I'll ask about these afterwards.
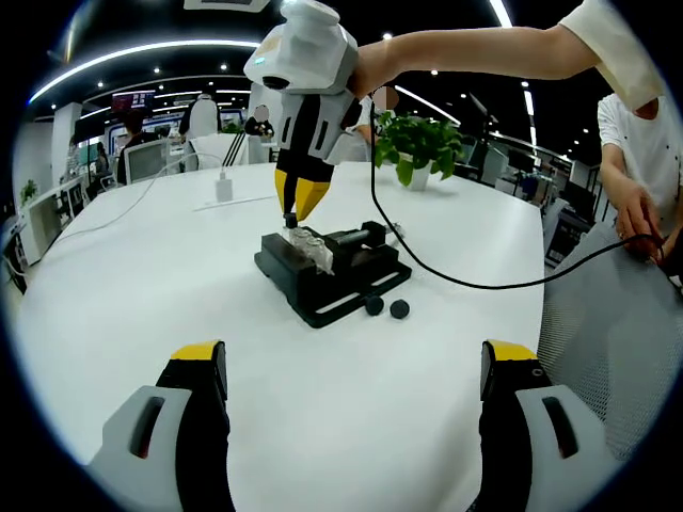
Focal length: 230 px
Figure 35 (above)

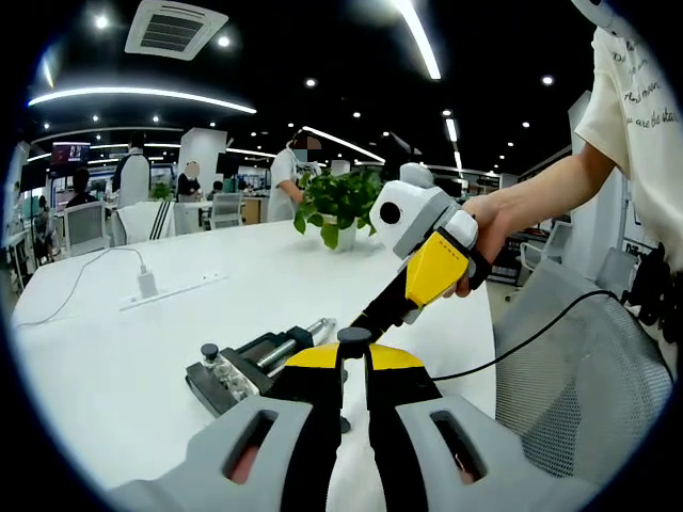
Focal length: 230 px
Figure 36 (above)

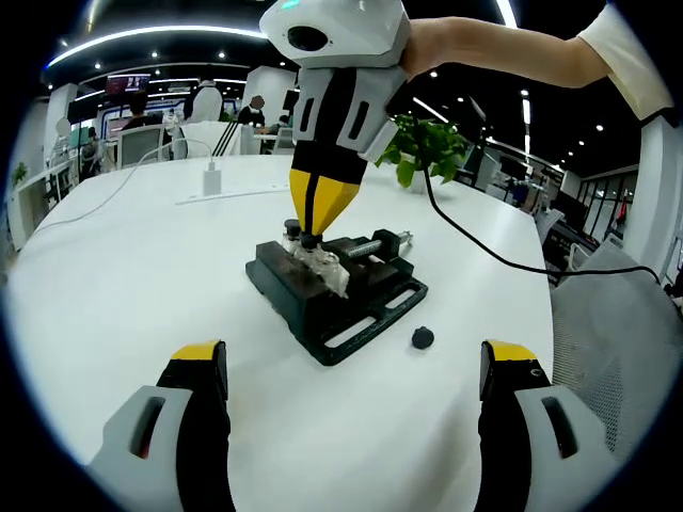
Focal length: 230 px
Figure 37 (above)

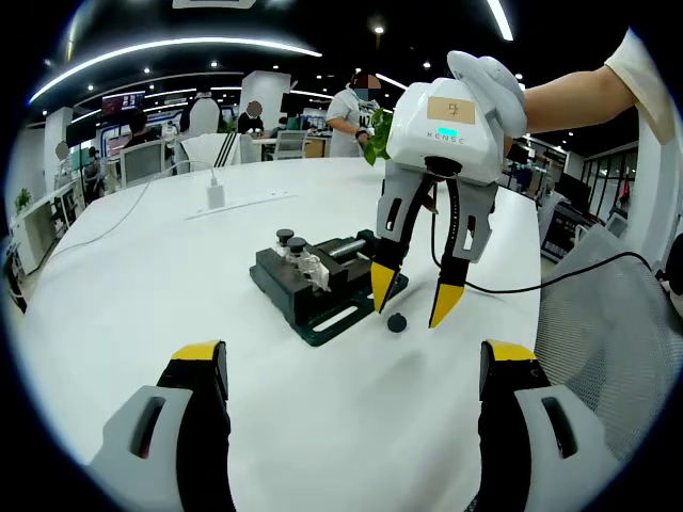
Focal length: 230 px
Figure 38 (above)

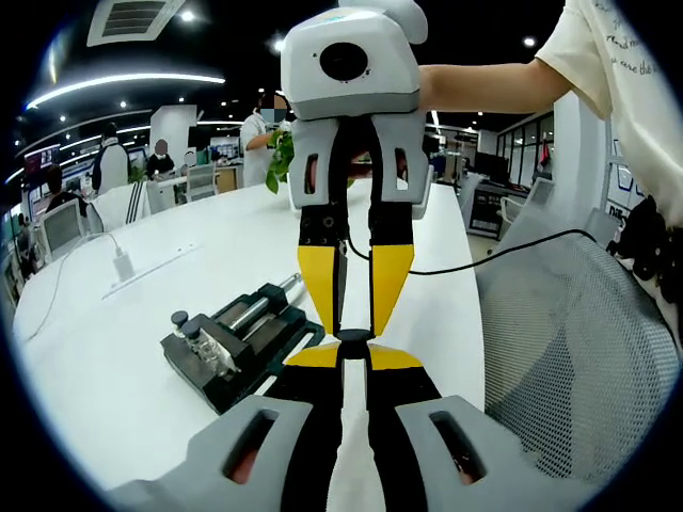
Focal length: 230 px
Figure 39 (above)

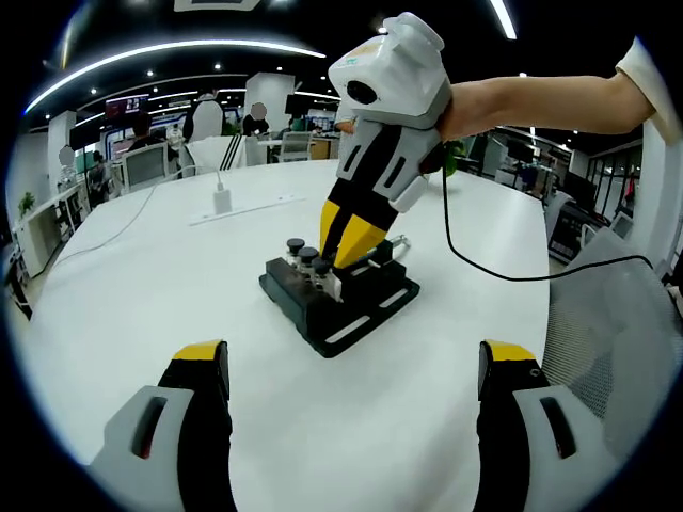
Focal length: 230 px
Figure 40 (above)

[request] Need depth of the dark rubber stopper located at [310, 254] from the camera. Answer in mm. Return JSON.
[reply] {"result_mm": 207}
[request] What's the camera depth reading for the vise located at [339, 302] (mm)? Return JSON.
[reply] {"result_mm": 207}
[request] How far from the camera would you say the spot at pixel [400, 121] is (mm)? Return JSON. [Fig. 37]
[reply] {"result_mm": 665}
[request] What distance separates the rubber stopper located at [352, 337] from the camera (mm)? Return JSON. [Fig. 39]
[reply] {"result_mm": 110}
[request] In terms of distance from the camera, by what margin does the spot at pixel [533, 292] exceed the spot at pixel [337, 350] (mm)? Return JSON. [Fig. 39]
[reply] {"result_mm": 121}
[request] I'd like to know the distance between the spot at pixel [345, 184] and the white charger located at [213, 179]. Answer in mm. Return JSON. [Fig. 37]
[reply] {"result_mm": 357}
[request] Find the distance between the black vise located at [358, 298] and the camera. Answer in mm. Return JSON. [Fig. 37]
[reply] {"result_mm": 182}
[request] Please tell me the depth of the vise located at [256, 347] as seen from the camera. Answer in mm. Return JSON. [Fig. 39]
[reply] {"result_mm": 186}
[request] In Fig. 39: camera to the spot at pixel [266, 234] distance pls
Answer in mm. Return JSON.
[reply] {"result_mm": 537}
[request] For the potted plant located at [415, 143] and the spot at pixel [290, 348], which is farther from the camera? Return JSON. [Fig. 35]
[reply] {"result": "potted plant located at [415, 143]"}
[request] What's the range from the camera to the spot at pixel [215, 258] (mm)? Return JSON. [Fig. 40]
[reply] {"result_mm": 292}
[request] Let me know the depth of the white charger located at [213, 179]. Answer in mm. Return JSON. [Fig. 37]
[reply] {"result_mm": 366}
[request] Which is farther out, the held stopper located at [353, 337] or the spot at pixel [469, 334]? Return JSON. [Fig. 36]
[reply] {"result": "spot at pixel [469, 334]"}
